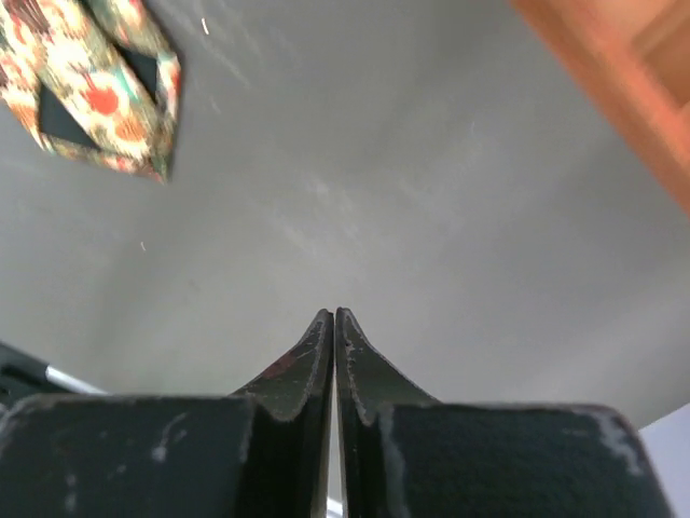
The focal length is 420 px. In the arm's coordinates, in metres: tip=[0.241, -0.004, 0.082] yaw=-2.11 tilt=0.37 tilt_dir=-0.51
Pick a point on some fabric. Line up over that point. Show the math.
Fabric: at (90, 67)
Going straight down, the gripper lands at: (337, 232)
Error right in the image ≈ -0.103 m
Error up in the image ≈ 0.075 m
Image right, in the arm's axes = (cos(yaw), sin(yaw)) = (cos(-2.11), sin(-2.11)) = (-0.513, -0.858)
Image up, in the arm's axes = (-sin(yaw), cos(yaw)) = (0.858, -0.513)
Move = error right · image right + error up · image up = -0.103 · (-0.513, -0.858) + 0.075 · (0.858, -0.513) = (0.117, 0.050) m
Goal = tip + move = (0.241, -0.004) + (0.117, 0.050) = (0.358, 0.046) m
Distance to move = √(0.117² + 0.050²) = 0.127 m
Already lined up (within 0.02 m)? 0.127 ≥ 0.02, so no
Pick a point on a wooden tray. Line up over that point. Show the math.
Wooden tray: at (623, 49)
Going straight down, the gripper lands at: (337, 232)
Error right in the image ≈ 0.112 m
Error up in the image ≈ 0.086 m
Image right, in the arm's axes = (cos(yaw), sin(yaw)) = (cos(-2.11), sin(-2.11)) = (-0.513, -0.858)
Image up, in the arm's axes = (-sin(yaw), cos(yaw)) = (0.858, -0.513)
Move = error right · image right + error up · image up = 0.112 · (-0.513, -0.858) + 0.086 · (0.858, -0.513) = (0.016, -0.140) m
Goal = tip + move = (0.241, -0.004) + (0.016, -0.140) = (0.257, -0.144) m
Distance to move = √(0.016² + (-0.140)²) = 0.141 m
Already lined up (within 0.02 m)? 0.141 ≥ 0.02, so no
